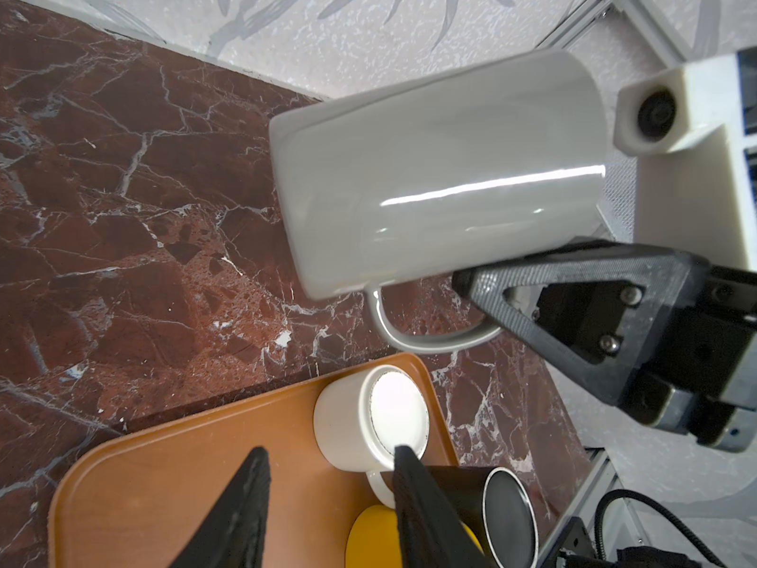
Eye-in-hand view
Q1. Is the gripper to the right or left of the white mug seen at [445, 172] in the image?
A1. left

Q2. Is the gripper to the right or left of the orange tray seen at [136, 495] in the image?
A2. right

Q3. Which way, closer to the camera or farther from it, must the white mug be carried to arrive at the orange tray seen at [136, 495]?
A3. farther

